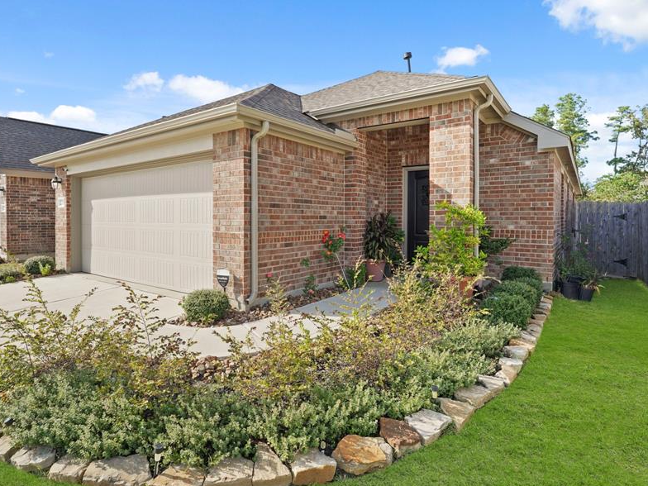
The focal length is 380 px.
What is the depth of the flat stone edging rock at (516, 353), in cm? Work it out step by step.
Opposite edges: (504, 348), (528, 355)
Real size ≈ 27.5 cm
Size in the image = √((528 − 504)² + (355 − 348)²) = 25 px
Depth = focal length × real size ÷ size in the image = 380 × 27.5 ÷ 25 = 418.0 cm
